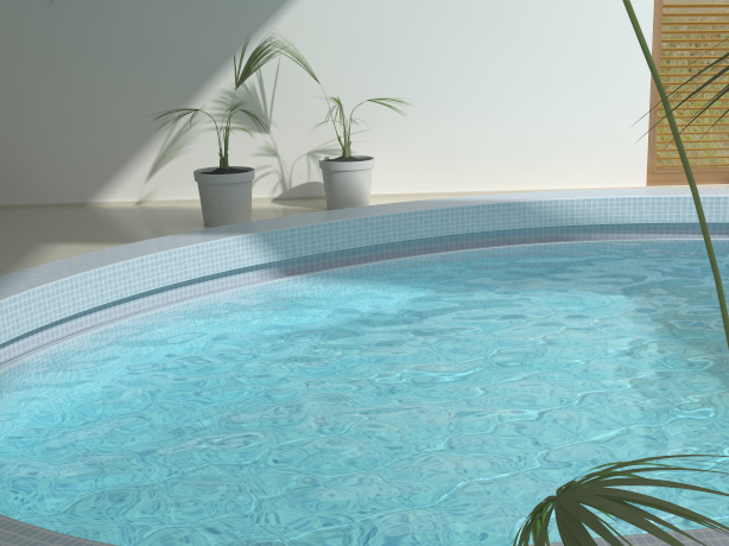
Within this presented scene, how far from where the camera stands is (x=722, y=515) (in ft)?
11.3

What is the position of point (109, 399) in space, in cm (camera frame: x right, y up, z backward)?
(-113, -57, -479)

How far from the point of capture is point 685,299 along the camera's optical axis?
6.11m

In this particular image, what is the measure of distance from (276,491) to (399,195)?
4.85 metres

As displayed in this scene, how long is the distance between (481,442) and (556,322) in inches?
69.1

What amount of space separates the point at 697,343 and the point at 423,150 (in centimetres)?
354

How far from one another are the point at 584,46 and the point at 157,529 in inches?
231

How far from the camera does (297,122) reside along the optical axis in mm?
8232

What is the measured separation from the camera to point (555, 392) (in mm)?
4662

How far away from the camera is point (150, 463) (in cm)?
407

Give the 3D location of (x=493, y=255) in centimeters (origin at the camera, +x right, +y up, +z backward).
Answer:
(91, 12, -740)

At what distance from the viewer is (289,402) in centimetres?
466

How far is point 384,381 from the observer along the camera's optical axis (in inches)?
192

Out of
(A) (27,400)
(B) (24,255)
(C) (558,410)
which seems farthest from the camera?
(B) (24,255)

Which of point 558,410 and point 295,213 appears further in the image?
point 295,213

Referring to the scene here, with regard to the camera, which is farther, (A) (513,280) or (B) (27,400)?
(A) (513,280)

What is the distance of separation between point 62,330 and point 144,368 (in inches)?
31.9

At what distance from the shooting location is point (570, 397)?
4.60 meters

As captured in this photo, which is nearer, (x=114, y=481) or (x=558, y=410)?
(x=114, y=481)

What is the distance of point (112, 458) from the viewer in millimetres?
4129

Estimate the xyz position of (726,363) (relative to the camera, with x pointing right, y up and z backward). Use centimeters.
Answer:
(175, -44, -496)

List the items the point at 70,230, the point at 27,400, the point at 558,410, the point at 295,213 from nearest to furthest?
the point at 558,410
the point at 27,400
the point at 70,230
the point at 295,213

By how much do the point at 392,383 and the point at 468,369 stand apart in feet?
1.32
